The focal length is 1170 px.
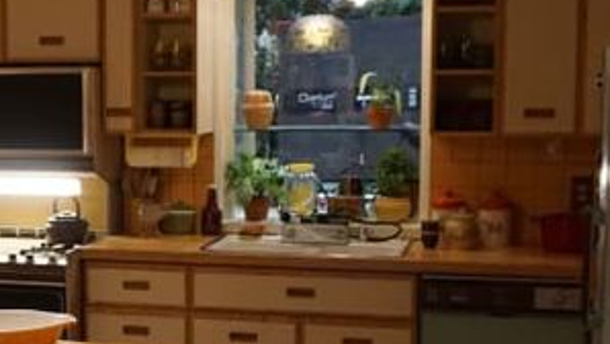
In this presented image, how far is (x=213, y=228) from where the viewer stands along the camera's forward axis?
16.9 ft

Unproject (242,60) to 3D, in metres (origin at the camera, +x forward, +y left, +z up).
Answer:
(5.49, 0.29, 0.52)

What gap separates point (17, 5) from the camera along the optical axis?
4989 mm

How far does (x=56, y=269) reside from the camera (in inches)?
182

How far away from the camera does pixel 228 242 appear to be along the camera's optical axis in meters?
4.91

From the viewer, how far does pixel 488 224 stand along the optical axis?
15.9 ft

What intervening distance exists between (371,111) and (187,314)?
1.28 metres

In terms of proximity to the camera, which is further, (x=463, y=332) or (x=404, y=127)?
(x=404, y=127)

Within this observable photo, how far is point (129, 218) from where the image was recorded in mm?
5270

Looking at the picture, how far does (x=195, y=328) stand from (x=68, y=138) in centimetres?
98

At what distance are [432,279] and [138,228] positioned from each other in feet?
4.79

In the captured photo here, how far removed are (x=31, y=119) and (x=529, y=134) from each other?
2.05 meters

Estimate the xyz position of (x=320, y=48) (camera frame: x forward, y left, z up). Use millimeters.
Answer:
(5377, -64, 559)

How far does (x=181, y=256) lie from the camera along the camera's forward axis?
15.2 ft

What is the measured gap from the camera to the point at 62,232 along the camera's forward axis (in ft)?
16.0

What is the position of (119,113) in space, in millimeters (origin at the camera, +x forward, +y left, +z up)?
(4997, 796, 252)

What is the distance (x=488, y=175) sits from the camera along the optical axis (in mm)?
5081

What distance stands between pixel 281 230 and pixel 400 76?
88 cm

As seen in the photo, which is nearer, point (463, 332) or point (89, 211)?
point (463, 332)

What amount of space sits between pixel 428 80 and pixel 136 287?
59.4 inches
